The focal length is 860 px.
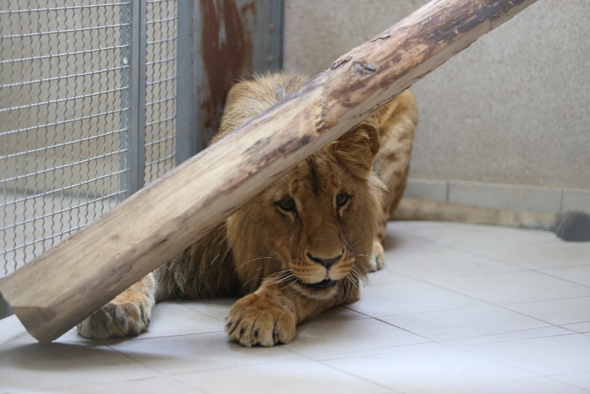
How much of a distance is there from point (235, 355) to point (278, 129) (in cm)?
81

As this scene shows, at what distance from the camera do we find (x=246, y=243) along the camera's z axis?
3455 millimetres

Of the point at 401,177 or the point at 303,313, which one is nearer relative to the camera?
the point at 303,313

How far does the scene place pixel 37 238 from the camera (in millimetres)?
4934

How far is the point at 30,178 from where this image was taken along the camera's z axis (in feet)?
18.9

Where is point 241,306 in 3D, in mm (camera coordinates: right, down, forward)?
(-198, 403, 3176)

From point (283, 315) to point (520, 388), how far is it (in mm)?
894

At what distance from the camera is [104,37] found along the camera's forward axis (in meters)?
4.68

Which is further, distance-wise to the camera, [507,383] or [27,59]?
[27,59]

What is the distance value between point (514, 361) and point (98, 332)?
1480 millimetres

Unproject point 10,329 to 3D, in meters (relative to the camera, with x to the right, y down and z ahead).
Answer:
(-1.08, 0.50, 3.24)

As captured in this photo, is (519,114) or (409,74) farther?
(519,114)

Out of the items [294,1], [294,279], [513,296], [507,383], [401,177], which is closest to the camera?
[507,383]

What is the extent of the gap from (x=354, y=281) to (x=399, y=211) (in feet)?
7.31

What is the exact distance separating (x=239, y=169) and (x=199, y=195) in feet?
0.50

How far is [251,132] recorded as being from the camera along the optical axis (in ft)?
9.29

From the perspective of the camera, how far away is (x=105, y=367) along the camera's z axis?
2.81m

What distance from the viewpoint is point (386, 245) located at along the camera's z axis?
508 cm

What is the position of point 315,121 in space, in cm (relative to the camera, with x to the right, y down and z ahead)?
(7, -25, 281)

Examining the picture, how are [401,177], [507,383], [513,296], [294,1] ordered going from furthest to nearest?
[294,1], [401,177], [513,296], [507,383]

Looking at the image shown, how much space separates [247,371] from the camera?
2.81 metres

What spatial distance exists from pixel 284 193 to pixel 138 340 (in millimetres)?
769

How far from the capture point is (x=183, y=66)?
4.68 m
